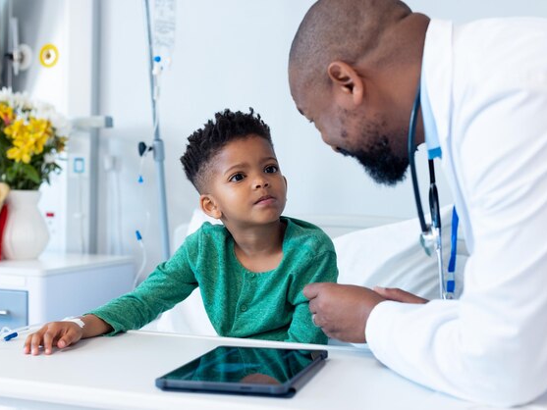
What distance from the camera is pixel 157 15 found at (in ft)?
8.36

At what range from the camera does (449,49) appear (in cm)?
86

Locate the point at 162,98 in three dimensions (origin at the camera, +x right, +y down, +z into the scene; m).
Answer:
(-0.43, -0.41, 2.57)

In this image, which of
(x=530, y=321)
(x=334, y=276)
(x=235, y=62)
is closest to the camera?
(x=530, y=321)

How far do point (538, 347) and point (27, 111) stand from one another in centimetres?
217

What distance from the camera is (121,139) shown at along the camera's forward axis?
270 centimetres

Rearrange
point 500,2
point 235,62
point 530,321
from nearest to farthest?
1. point 530,321
2. point 500,2
3. point 235,62

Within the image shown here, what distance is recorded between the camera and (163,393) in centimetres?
75

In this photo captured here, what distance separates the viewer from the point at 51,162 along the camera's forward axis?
2477 millimetres

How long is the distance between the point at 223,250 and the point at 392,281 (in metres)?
0.53

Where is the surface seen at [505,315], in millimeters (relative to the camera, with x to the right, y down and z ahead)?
(252, 120, 726)

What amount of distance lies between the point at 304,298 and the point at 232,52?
4.55 feet

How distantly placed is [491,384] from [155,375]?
40cm

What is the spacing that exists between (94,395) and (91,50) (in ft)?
7.05

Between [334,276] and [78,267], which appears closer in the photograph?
[334,276]

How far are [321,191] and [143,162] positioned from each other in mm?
764

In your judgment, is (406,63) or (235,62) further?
(235,62)

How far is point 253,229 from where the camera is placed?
4.72 ft

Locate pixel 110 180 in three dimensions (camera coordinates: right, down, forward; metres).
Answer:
(-0.67, -0.10, 2.73)

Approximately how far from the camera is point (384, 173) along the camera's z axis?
1.09m

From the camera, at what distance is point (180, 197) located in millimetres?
2572

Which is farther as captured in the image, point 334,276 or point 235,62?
point 235,62

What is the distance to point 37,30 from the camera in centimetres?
284
